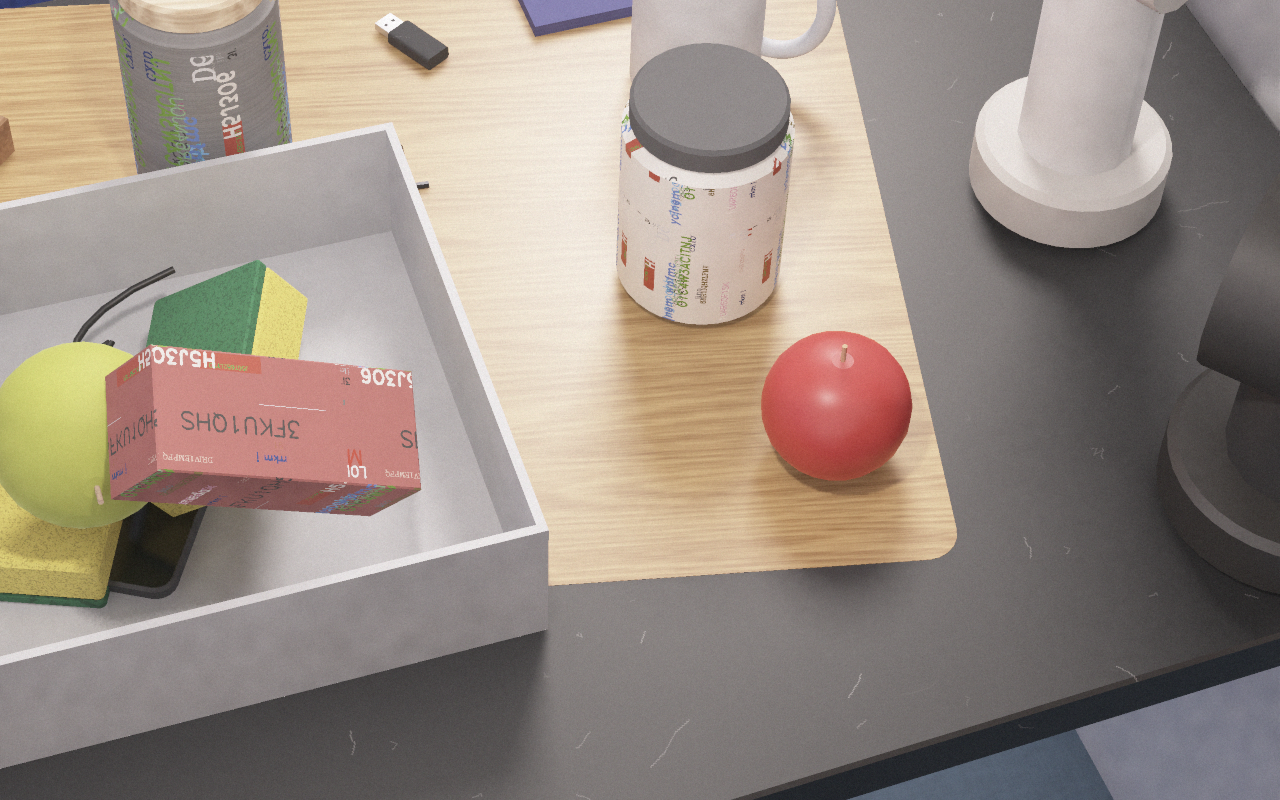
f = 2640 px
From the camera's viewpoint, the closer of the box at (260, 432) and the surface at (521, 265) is the box at (260, 432).
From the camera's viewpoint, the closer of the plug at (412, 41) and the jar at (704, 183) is the jar.
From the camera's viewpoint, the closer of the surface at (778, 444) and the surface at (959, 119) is the surface at (778, 444).
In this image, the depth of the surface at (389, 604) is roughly 114cm.
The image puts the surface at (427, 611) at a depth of 115cm.
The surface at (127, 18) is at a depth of 124cm.
